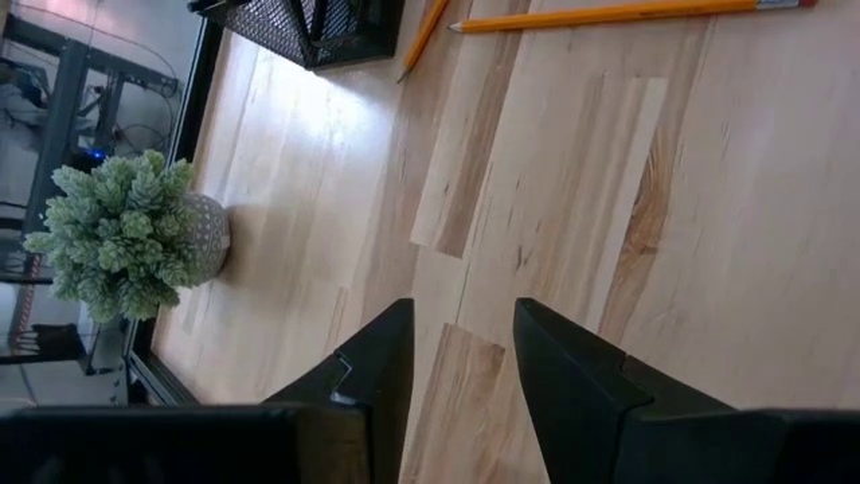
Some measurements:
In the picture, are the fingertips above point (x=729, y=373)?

Yep.

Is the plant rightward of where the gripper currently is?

nope

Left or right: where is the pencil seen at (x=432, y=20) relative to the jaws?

The pencil seen at (x=432, y=20)? left.

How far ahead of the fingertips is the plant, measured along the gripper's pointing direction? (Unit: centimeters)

Still 21.7 centimeters.

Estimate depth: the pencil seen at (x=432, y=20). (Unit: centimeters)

Roughly 29.4 centimeters.

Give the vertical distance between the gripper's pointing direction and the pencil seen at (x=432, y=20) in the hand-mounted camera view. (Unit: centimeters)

9.9 centimeters up relative to the gripper axis.

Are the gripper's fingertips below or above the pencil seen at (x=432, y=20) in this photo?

The gripper's fingertips appear below the pencil seen at (x=432, y=20) in the photo.

